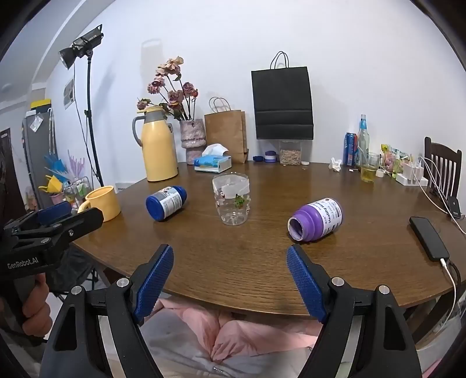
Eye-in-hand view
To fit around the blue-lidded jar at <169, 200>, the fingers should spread 6.1 centimeters.
